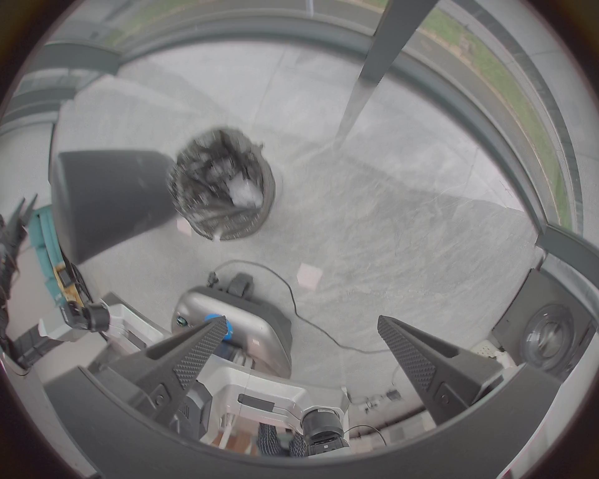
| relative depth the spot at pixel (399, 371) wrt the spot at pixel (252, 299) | 5 inches. |
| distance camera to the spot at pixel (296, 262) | 24 inches. |
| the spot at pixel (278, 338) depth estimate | 19 inches. |
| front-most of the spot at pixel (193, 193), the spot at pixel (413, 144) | The spot at pixel (193, 193). |
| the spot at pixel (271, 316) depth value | 20 inches. |
